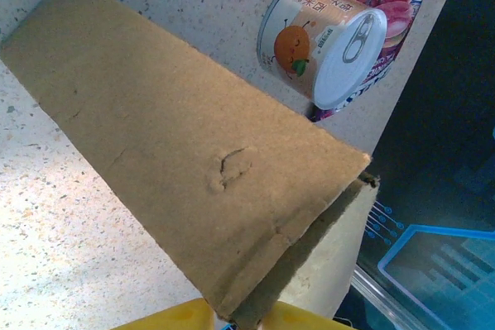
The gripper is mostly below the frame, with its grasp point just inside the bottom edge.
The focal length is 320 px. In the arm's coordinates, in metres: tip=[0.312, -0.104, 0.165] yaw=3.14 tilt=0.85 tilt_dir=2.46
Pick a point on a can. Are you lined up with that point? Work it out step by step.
Can: at (324, 50)
Spot straight below the gripper: (34, 76)
Error right in the image ≈ 0.159 m
Error up in the image ≈ -0.023 m, after correcting for the viewing angle (in raw pixels, the point is above the landing spot)
Image right, in the arm's axes = (cos(yaw), sin(yaw)) = (cos(3.14), sin(3.14)) = (-1.000, 0.002)
Image up, in the arm's axes = (-sin(yaw), cos(yaw)) = (-0.002, -1.000)
Move = error right × image right + error up × image up = 0.159 × (-1.000, 0.002) + (-0.023) × (-0.002, -1.000) = (-0.159, 0.023) m
Target = tip + move = (0.312, -0.104) + (-0.159, 0.023) = (0.153, -0.081) m
Distance to move = √((-0.159)² + 0.023²) = 0.161 m
Lined up (within 0.02 m)? 0.161 ≥ 0.02, so no
